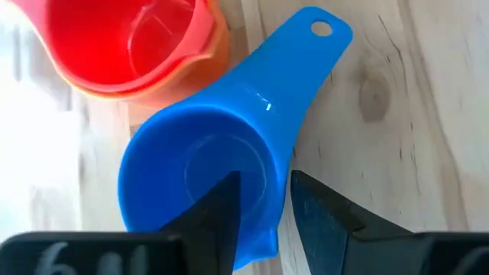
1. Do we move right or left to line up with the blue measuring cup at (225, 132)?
Left
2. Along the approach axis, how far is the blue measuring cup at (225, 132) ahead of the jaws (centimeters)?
3.6 cm
